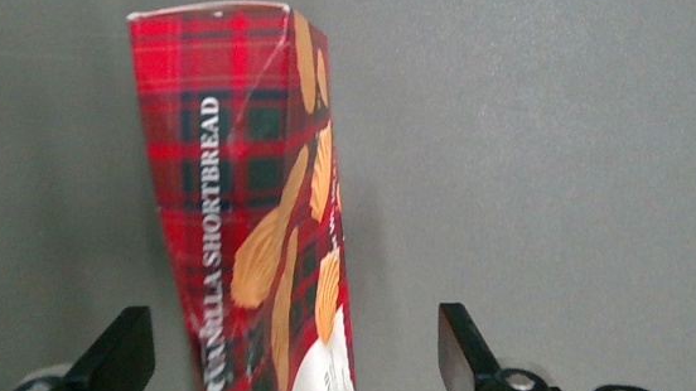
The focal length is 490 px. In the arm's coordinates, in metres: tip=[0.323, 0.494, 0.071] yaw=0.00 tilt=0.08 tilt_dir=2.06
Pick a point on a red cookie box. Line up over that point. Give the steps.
Red cookie box: pixel (260, 260)
Spot straight below the gripper: (291, 309)
Offset right in the image ≈ -0.004 m
Offset up in the image ≈ 0.029 m
Image right, in the arm's axes = (cos(yaw), sin(yaw)) = (cos(0.00), sin(0.00)) = (1.000, 0.000)
Image up, in the arm's axes = (-sin(yaw), cos(yaw)) = (0.000, 1.000)
Move = offset right * image right + offset up * image up = -0.004 * (1.000, 0.000) + 0.029 * (0.000, 1.000) = (-0.004, 0.029) m
Target = tip + move = (0.323, 0.494) + (-0.004, 0.029) = (0.319, 0.523) m
Distance to move = sqrt((-0.004)^2 + 0.029^2) = 0.029 m
Lined up before the move (within 0.02 m)? 0.029 >= 0.02, so no
